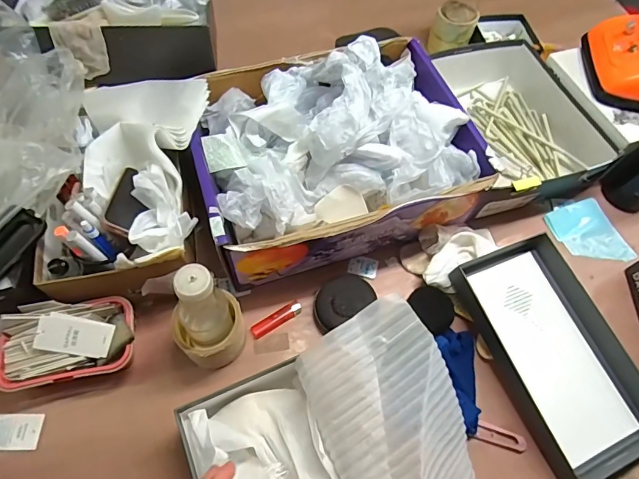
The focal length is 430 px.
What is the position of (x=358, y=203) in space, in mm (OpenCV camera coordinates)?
(59, -54, 641)

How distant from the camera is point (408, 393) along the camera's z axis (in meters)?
0.480

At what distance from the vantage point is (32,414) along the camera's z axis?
0.558 m

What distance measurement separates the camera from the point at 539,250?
66.0cm

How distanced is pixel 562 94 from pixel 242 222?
62.3cm

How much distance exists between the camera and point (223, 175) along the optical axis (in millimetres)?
659

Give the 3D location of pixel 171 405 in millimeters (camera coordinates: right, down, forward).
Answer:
(-202, 227, 583)

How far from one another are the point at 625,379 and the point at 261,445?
19.81 inches

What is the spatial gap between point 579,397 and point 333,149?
1.587 feet

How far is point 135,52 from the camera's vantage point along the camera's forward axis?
0.660 meters

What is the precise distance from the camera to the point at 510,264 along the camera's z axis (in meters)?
0.660

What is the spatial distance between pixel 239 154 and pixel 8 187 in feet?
0.945

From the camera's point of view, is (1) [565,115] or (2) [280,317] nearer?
(2) [280,317]

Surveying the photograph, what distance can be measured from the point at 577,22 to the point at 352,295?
33.99 inches

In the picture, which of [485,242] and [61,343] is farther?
[485,242]

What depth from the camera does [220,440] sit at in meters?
0.461

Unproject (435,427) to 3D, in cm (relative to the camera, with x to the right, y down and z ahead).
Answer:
(12.6, 20.5, 46.5)

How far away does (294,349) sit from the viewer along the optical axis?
2.027ft

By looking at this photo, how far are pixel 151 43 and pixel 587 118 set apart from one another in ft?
2.390

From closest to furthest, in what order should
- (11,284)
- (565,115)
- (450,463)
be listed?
1. (450,463)
2. (11,284)
3. (565,115)

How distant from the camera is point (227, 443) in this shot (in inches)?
18.22

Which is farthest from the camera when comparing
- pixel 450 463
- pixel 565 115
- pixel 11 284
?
pixel 565 115

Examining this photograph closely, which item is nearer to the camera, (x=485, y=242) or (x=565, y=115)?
(x=485, y=242)
